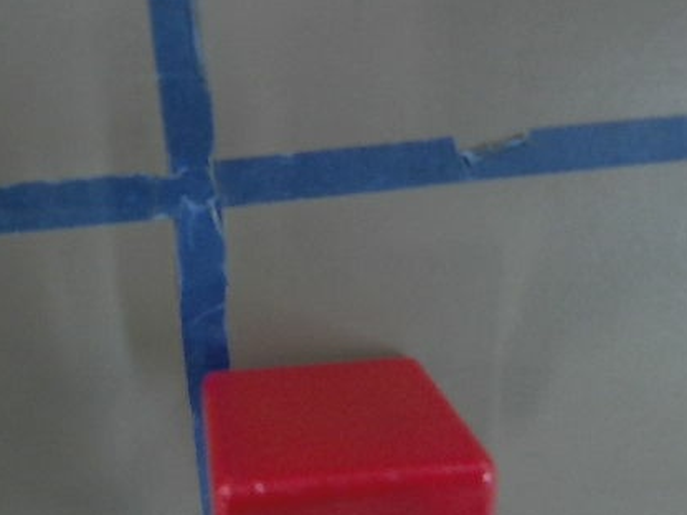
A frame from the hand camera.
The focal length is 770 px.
Which is the closer of the two, pixel [266, 491] or pixel [461, 28]?
pixel [266, 491]
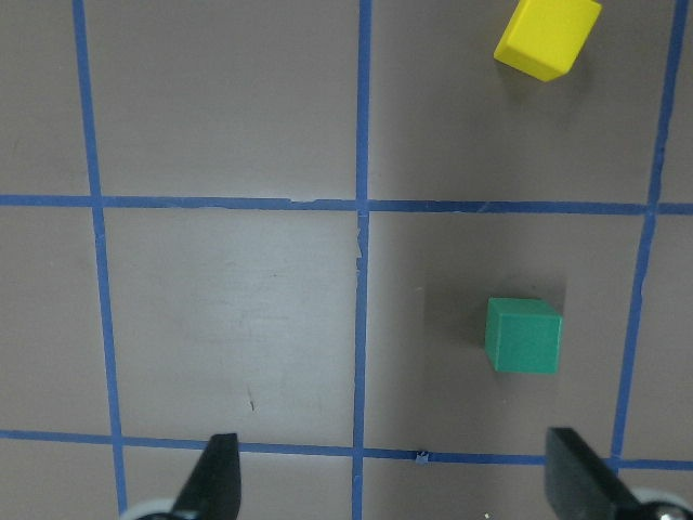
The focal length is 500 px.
Which is the closer of the two, pixel [100, 290] or pixel [651, 78]?
pixel [651, 78]
